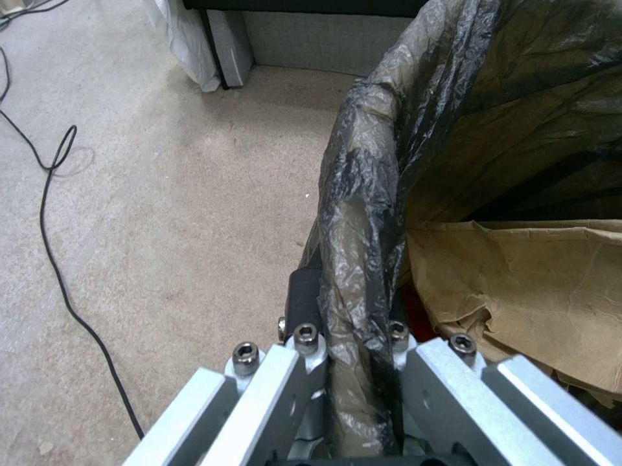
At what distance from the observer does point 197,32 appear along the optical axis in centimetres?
71.8

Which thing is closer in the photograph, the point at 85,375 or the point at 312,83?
the point at 85,375

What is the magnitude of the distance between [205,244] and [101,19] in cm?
95.9

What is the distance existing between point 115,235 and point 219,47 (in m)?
0.400

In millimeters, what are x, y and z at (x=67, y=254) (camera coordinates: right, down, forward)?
(-481, 27, 624)

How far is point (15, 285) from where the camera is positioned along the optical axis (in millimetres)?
601

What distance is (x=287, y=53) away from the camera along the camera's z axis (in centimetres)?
81.0

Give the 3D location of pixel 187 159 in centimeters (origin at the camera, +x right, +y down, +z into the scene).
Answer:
(-27.4, -13.0, 71.4)

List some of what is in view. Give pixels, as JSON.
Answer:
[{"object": "tan paper scrap", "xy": [518, 284]}]

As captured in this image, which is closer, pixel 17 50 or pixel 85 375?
pixel 85 375

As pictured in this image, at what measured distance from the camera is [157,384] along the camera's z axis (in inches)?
19.12

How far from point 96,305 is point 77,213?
8.09 inches

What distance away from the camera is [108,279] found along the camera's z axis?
0.585 m

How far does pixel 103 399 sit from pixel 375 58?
74.7 centimetres

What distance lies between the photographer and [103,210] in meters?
0.667

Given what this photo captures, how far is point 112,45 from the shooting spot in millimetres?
1011

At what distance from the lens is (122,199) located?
67.5 cm

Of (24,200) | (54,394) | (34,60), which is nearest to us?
(54,394)
